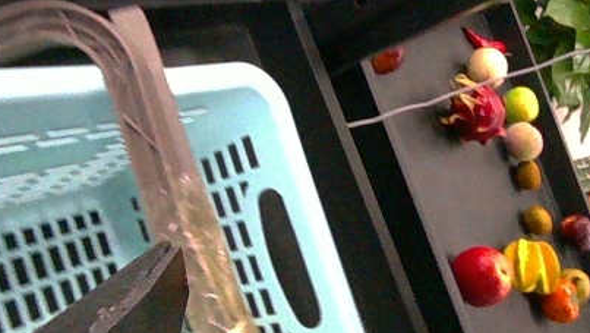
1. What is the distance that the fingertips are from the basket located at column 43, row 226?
44.4 cm
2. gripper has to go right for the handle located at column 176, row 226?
no
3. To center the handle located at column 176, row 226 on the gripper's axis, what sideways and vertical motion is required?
7.1 cm left, 4.7 cm down
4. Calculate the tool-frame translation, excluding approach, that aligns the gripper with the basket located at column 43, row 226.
26.4 cm left, 20.8 cm down
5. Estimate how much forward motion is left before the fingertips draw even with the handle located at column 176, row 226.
7.4 cm
